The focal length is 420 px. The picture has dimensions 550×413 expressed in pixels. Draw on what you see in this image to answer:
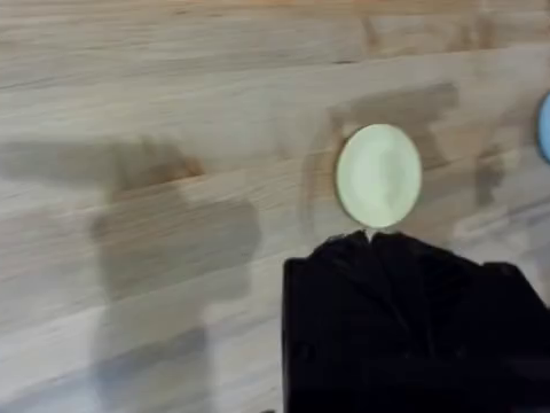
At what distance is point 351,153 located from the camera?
1.491ft

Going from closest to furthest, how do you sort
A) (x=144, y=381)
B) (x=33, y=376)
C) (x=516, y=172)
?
(x=33, y=376)
(x=144, y=381)
(x=516, y=172)

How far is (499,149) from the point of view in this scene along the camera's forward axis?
1.835 ft

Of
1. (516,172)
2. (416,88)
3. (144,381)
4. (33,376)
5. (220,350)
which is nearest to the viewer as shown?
(33,376)

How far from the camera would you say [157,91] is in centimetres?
37.0

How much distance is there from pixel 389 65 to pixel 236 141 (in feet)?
0.679

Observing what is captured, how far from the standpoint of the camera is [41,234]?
13.15 inches

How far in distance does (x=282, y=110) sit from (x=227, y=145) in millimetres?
69

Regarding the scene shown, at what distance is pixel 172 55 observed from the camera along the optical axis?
0.376 metres

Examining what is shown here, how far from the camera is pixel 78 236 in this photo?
34.5 centimetres

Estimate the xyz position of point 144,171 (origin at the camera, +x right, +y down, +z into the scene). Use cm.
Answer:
(-11.4, -3.1, 36.7)

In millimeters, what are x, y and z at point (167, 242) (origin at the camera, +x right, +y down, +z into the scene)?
(-97, 33, 376)

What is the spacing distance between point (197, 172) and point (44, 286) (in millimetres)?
158

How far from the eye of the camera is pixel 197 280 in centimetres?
38.9

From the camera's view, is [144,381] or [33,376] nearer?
[33,376]

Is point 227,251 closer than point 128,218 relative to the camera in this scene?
No

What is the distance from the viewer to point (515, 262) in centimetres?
58.2

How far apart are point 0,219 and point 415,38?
46.2 cm

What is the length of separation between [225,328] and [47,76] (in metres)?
0.267

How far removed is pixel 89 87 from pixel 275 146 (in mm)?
175

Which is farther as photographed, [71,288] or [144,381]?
[144,381]

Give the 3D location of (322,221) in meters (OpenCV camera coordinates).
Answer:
(0.051, 0.017, 0.446)

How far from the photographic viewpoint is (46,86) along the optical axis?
33.4 cm
